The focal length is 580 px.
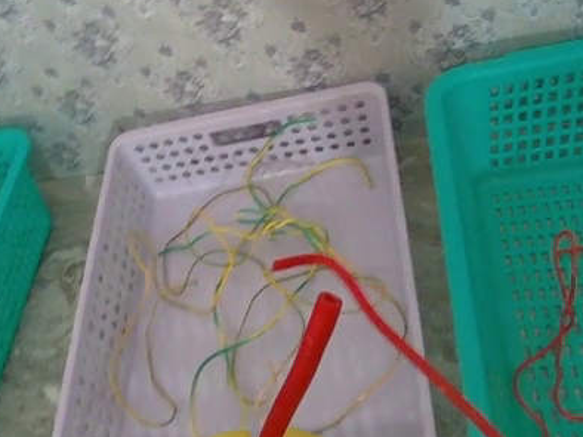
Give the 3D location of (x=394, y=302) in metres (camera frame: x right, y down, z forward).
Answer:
(0.081, 0.067, 0.462)

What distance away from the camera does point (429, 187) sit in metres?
0.522

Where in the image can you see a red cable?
(299, 368)

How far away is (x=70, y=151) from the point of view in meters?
0.612

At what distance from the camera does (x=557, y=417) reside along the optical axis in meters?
0.390

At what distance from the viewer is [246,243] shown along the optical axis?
0.532 metres

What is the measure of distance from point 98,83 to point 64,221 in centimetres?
16.7

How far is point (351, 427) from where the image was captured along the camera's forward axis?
0.418 meters

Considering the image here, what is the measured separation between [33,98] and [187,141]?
16.2cm

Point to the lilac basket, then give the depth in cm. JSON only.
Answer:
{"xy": [89, 360], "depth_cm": 43.1}

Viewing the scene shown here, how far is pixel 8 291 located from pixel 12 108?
18.2 centimetres

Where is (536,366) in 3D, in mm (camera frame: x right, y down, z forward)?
(170, 103, 409)

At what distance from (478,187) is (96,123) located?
1.202 feet

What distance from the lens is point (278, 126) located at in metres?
0.520

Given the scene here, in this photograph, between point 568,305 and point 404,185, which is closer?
point 568,305

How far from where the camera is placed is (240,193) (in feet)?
1.858

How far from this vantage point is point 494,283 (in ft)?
1.474

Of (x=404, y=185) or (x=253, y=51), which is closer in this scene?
(x=253, y=51)

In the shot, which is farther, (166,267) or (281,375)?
(166,267)
